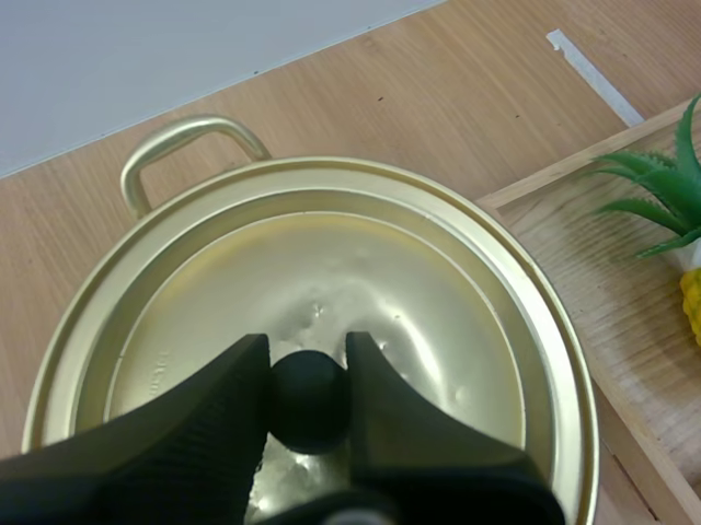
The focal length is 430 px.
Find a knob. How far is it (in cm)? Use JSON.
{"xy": [309, 410], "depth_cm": 11.3}
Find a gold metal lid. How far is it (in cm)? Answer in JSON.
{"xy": [362, 263], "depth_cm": 14.8}
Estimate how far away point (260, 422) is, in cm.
11.5
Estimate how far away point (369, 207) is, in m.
0.154
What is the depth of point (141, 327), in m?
0.142
